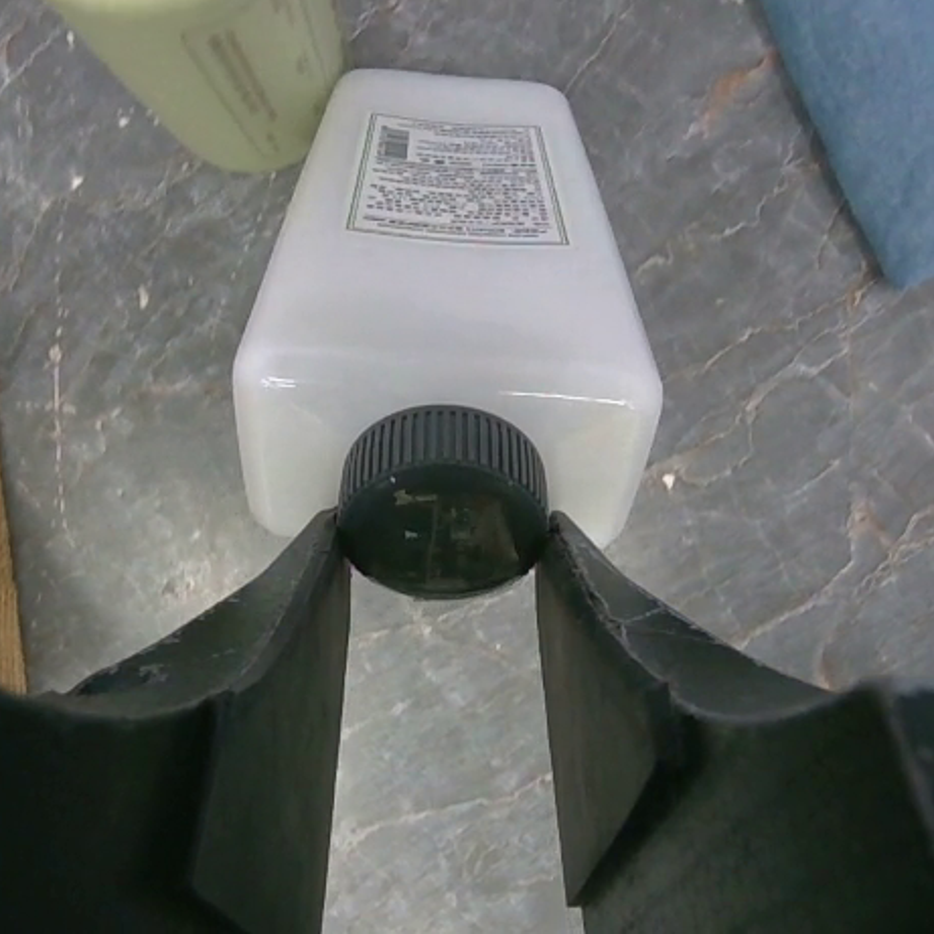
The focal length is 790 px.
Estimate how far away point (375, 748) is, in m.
0.291
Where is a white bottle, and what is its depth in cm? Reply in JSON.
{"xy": [444, 270], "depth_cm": 16.9}
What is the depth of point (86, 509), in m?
0.280
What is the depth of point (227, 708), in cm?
6.5
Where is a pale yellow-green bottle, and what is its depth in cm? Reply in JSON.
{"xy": [227, 47], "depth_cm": 18.6}
